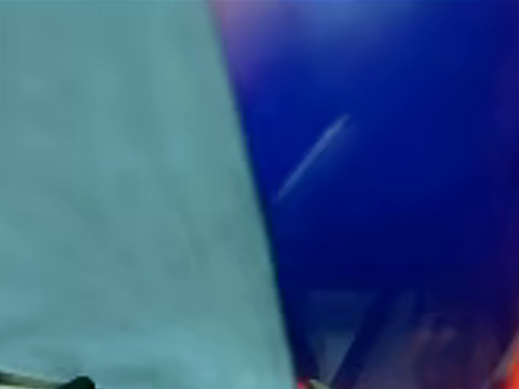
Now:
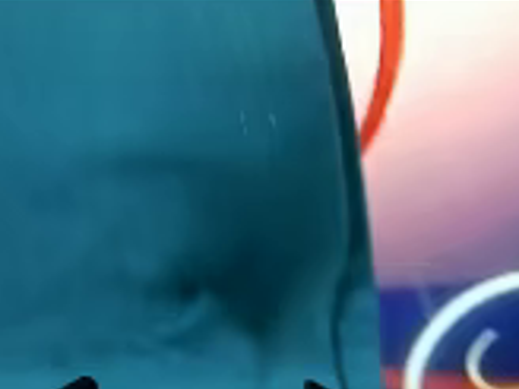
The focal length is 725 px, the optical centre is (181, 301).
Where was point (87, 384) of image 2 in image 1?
on the gripper
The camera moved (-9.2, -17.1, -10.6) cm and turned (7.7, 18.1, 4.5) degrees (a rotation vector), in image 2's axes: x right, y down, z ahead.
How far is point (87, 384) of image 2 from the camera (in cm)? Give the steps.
Same point in image 1: it moves with the camera, so can't triangulate
Depth ≈ 15.8 cm
